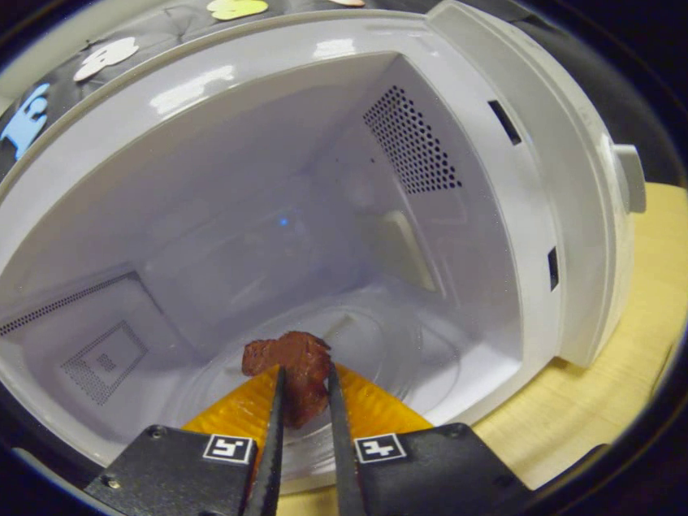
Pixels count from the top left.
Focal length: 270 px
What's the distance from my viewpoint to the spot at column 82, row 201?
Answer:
3.2 in
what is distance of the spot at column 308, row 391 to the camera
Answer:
4.4 in
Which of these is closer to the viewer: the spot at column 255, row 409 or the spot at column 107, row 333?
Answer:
The spot at column 255, row 409
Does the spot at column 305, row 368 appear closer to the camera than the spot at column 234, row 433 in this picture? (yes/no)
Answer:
No
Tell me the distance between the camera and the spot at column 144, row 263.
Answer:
10.5 in
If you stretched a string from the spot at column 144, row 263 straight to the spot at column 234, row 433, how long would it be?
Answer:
12.1 in
